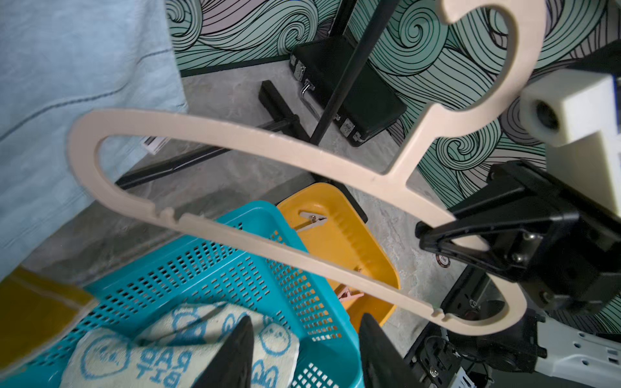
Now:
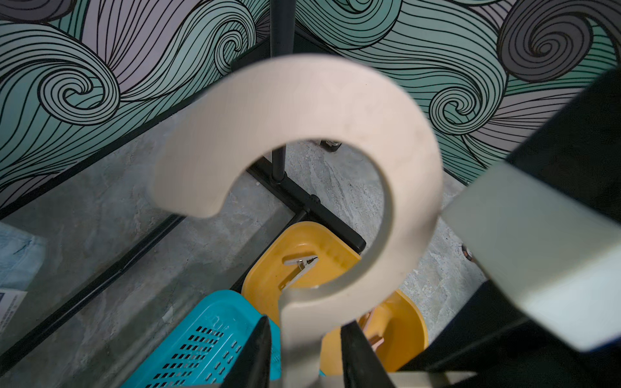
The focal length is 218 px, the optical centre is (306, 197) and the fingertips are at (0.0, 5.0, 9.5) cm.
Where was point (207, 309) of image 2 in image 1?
[250, 210]
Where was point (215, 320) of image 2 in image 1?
[254, 224]
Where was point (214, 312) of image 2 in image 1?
[255, 217]
